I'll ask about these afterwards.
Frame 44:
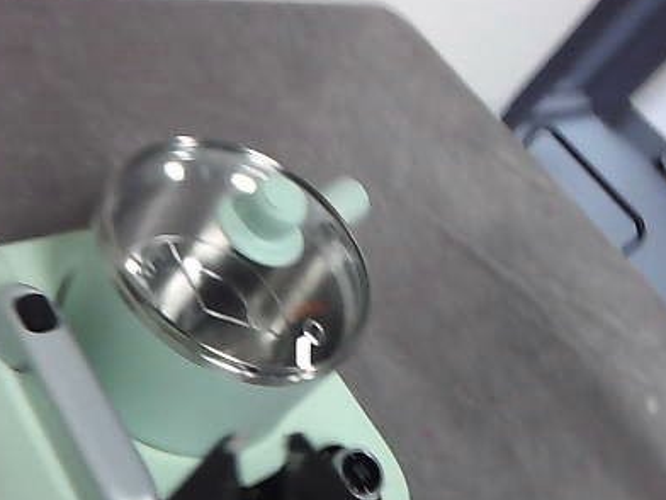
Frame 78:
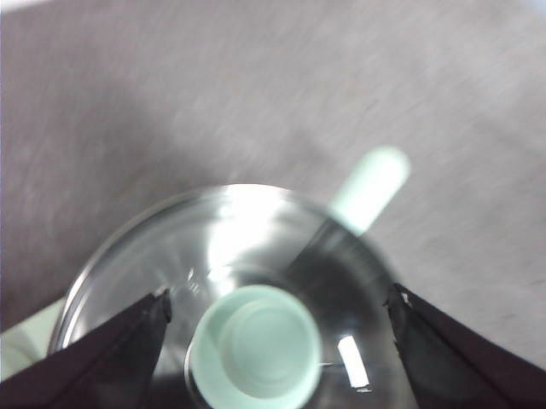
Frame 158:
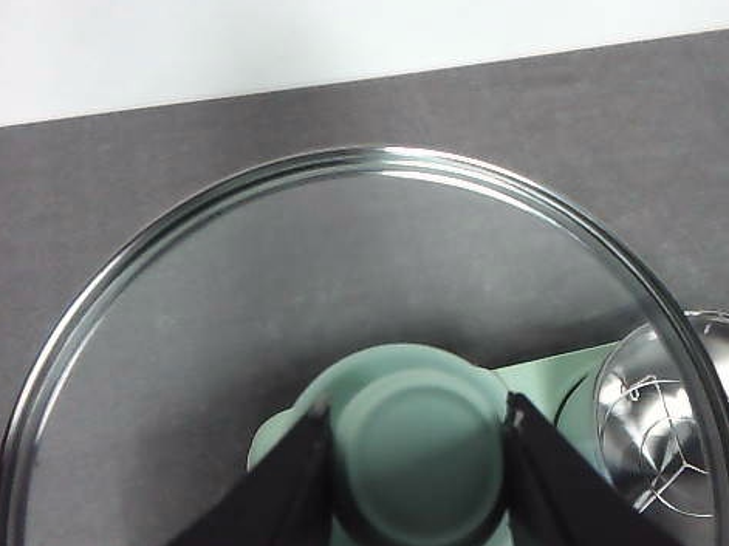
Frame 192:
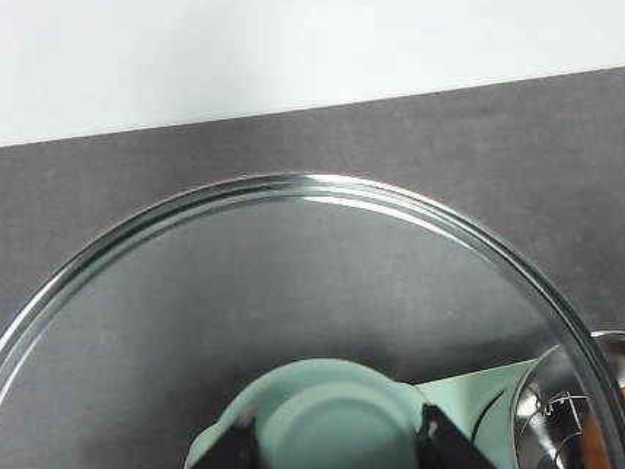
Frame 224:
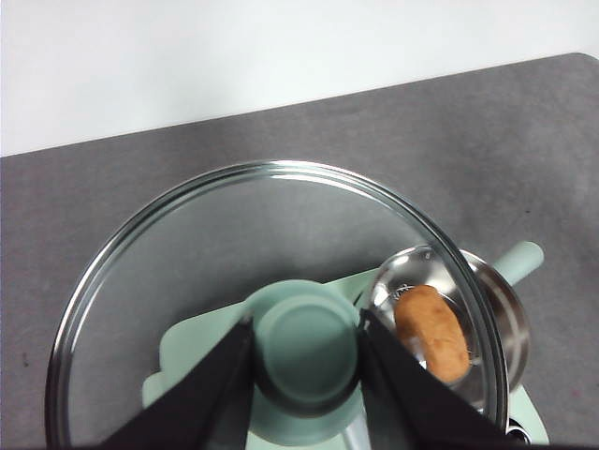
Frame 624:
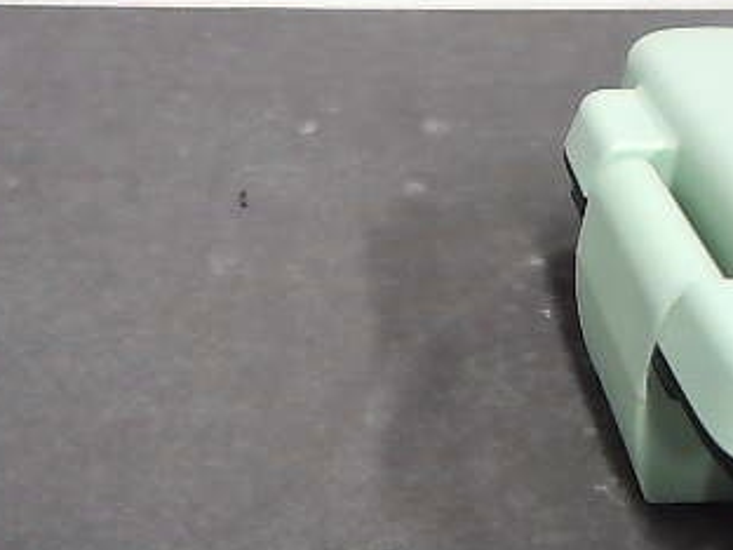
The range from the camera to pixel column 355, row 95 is 22.6 inches.
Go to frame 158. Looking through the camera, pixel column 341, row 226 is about 20.9 inches away.
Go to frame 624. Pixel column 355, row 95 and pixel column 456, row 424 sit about 11.0 inches from each other.
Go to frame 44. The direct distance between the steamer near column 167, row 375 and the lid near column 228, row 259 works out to 2.7 inches.
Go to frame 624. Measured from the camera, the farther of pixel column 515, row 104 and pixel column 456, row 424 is pixel column 515, row 104.
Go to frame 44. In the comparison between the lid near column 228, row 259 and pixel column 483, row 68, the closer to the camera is the lid near column 228, row 259.
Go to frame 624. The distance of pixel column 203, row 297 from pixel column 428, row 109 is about 8.2 inches.
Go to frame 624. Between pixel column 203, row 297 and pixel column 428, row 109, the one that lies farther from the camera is pixel column 428, row 109.
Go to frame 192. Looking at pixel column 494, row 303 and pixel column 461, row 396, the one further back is pixel column 494, row 303.
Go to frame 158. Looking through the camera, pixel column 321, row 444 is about 4.1 inches away.
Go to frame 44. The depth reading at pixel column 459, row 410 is 24.9 inches.
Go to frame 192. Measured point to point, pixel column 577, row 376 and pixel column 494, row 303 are 16.3 inches apart.
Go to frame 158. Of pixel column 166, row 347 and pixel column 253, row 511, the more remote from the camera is pixel column 166, row 347.
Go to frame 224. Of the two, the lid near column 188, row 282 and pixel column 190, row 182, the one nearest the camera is pixel column 190, row 182.
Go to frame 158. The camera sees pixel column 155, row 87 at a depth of 24.0 inches.
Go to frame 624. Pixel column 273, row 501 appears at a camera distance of 11.9 inches.
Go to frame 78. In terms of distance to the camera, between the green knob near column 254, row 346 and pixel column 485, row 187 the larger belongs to pixel column 485, row 187.
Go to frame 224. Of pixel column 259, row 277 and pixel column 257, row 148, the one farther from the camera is pixel column 257, row 148.
